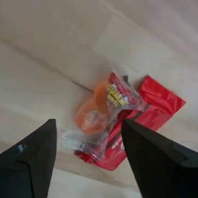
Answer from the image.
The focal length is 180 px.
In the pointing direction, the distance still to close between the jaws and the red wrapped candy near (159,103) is 2 cm.
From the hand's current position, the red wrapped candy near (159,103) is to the right.
